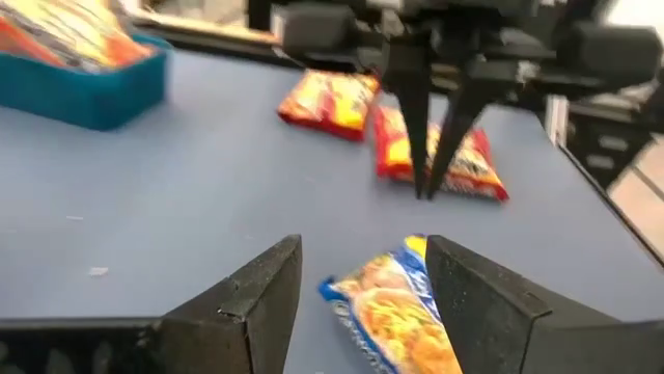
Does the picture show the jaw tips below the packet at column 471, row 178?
Yes.
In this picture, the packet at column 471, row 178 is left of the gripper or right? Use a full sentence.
The packet at column 471, row 178 is positioned to the gripper's right.
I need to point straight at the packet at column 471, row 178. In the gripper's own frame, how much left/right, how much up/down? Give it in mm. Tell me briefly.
Move 128 millimetres to the right and 49 millimetres down.
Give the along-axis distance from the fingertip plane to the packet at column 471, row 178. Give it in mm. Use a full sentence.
Measured along the approach axis, the fingertips are short of the packet at column 471, row 178 by 228 millimetres.
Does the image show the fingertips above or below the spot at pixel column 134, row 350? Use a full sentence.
The fingertips appear above the spot at pixel column 134, row 350 in the image.
